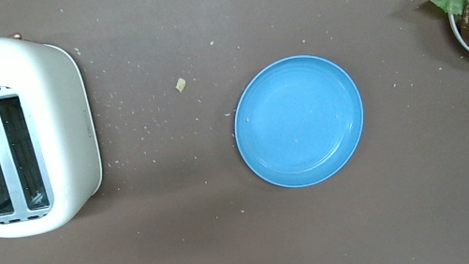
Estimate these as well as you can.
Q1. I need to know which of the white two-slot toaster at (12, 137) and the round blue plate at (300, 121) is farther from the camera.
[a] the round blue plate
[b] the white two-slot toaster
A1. a

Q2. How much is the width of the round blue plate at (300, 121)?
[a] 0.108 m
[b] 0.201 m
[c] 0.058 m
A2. b

